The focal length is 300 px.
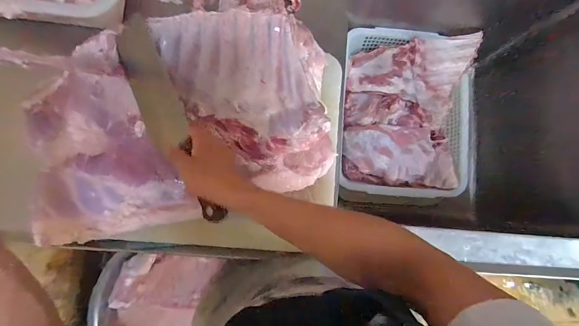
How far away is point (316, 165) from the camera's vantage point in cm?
49.4

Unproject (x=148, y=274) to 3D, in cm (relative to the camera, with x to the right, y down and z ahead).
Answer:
(-52.4, 41.7, 115.4)

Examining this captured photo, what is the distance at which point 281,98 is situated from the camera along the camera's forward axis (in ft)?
1.541

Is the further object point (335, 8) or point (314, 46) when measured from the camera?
point (335, 8)

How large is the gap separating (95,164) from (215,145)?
164mm

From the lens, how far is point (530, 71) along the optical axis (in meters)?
0.835

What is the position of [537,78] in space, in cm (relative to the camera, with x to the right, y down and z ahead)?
(68.6, -23.5, 81.6)

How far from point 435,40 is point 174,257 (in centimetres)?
114.8

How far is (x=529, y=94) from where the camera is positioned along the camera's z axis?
32.67 inches

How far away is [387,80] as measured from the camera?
0.834 meters

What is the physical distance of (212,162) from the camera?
46.1 centimetres

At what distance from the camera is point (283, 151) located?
0.471 metres

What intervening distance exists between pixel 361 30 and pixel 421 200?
0.490 meters

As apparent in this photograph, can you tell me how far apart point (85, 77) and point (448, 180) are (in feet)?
2.619

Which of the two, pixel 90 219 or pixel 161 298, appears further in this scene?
pixel 161 298

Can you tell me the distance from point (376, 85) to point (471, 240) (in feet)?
1.535

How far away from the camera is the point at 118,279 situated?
113.1cm

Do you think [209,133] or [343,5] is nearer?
[209,133]

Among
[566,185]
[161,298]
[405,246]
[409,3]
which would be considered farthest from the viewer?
[161,298]

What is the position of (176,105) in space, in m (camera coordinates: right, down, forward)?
(-0.171, -0.088, 0.466)

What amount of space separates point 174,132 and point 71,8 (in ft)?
0.771

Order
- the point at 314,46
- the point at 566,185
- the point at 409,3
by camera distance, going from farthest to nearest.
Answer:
1. the point at 409,3
2. the point at 566,185
3. the point at 314,46

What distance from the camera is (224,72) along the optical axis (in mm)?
467
